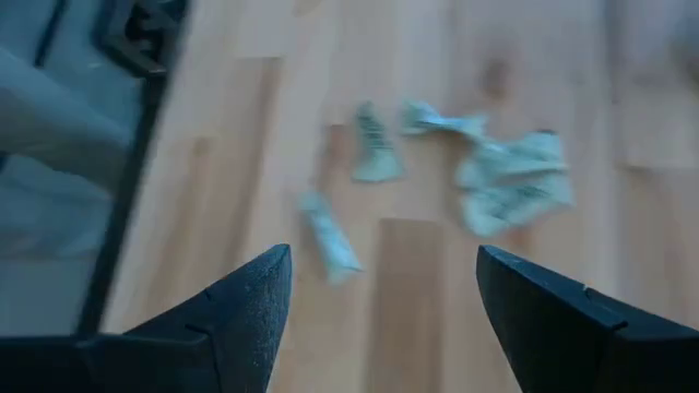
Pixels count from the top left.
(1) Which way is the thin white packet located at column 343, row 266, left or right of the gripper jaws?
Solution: Looks like left.
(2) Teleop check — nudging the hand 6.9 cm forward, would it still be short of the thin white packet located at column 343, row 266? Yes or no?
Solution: Yes
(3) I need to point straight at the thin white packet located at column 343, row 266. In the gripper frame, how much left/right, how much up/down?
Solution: The gripper should go 1.9 cm to the left and 6.1 cm down.
